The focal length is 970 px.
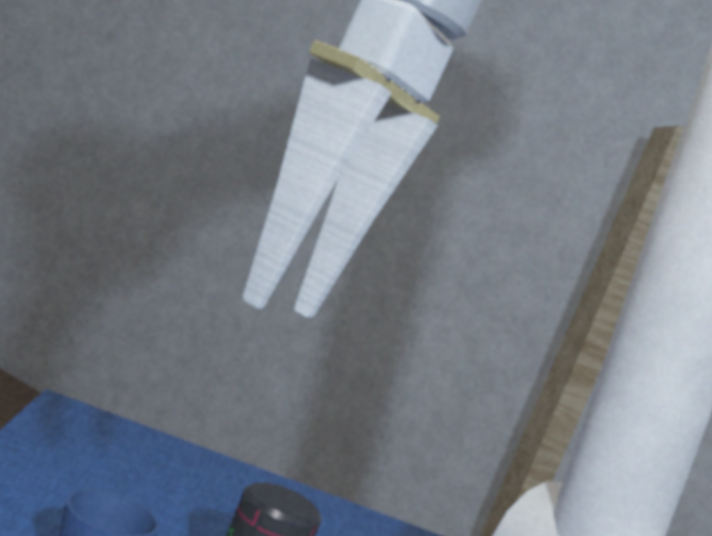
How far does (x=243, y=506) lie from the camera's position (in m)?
0.739

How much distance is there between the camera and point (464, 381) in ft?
9.375

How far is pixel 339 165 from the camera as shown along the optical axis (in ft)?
1.366

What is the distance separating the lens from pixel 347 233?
465 mm

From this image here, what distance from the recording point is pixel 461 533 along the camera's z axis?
9.305 feet

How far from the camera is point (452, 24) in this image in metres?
0.424
